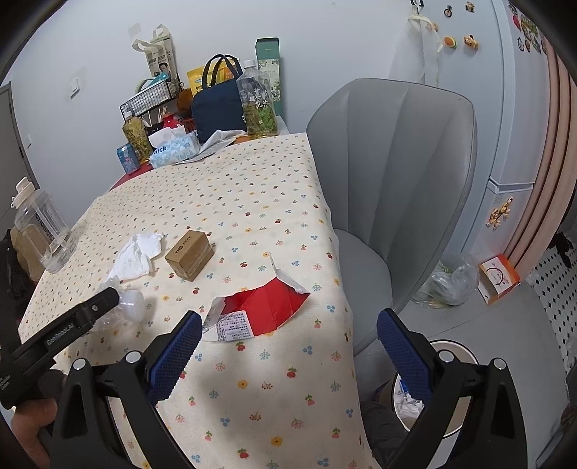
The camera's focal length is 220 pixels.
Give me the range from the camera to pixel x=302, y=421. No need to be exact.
Looks like 0.12 m.
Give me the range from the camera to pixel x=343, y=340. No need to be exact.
Looks like 0.16 m.
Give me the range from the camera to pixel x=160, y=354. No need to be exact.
Looks like 0.07 m.
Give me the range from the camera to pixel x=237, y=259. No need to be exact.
Looks like 0.23 m.
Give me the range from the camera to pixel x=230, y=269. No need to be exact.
Looks like 0.22 m.
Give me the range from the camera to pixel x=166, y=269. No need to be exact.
Looks like 0.24 m.
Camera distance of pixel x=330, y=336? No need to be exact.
Roughly 0.16 m.
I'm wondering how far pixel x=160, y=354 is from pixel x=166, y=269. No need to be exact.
About 0.20 m.
